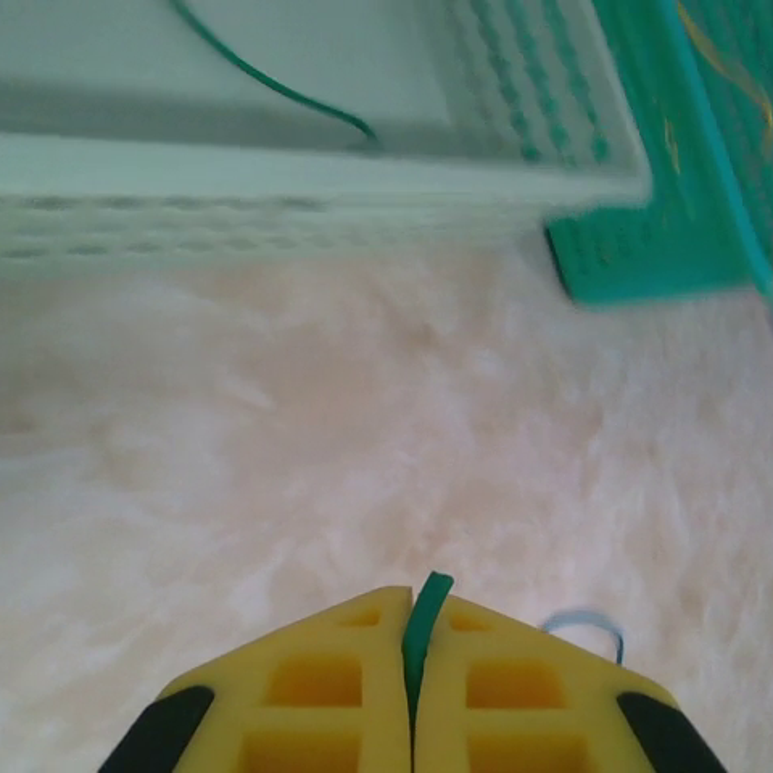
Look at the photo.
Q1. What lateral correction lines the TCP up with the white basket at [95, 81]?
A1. 10.2 cm left.

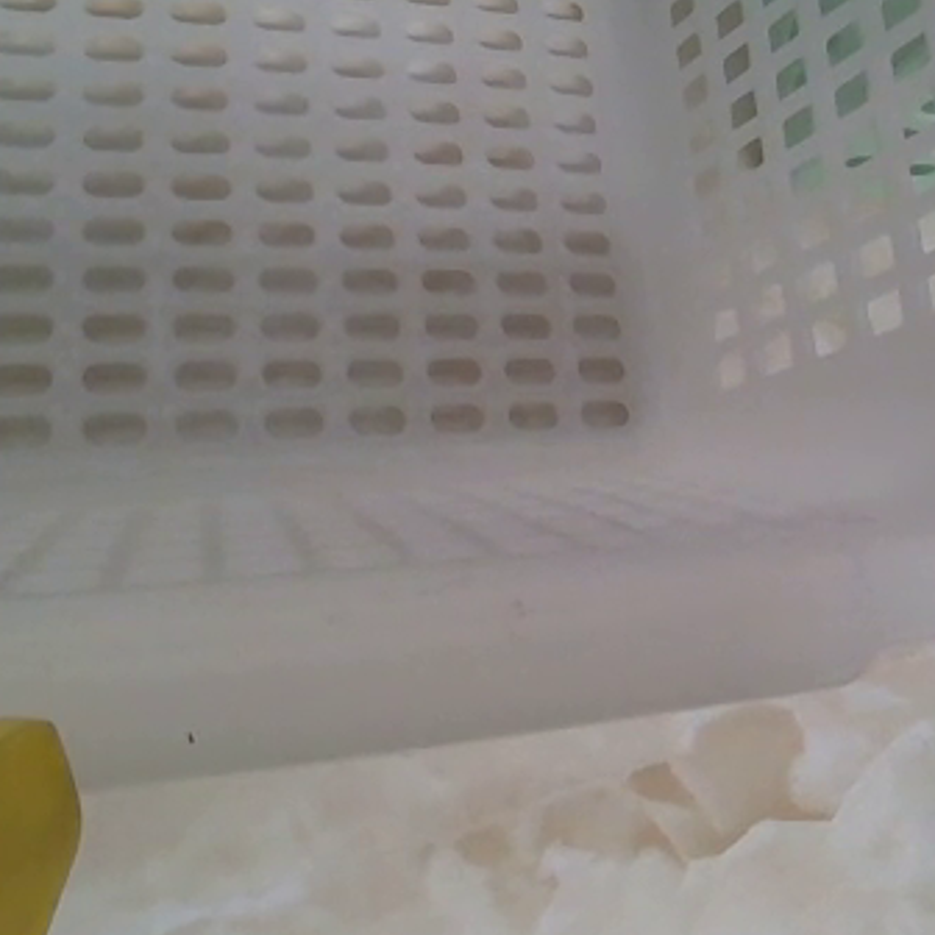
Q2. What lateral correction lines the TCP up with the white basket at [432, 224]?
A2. 3.8 cm left.

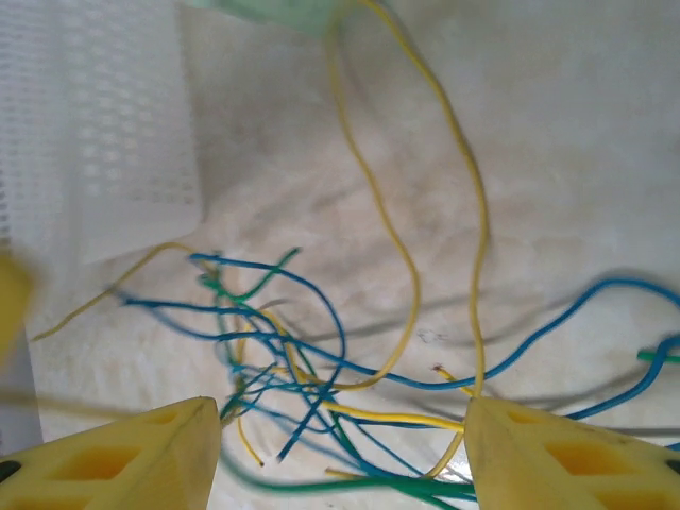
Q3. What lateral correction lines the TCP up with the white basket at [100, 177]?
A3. 13.0 cm left.

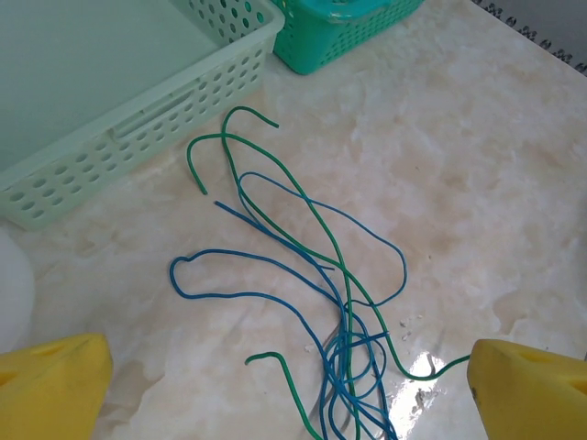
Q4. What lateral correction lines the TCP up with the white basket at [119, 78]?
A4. 15.7 cm left.

